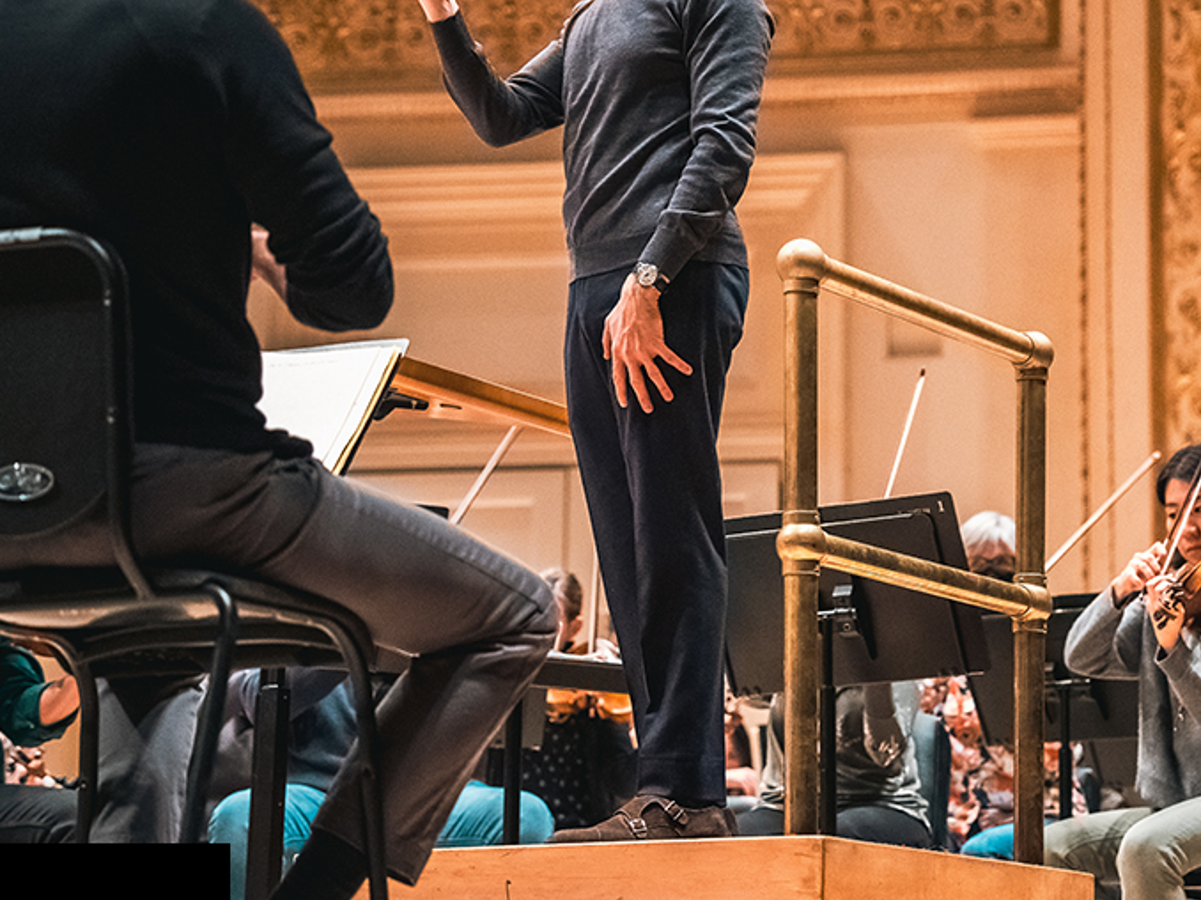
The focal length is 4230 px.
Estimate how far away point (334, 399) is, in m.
4.984
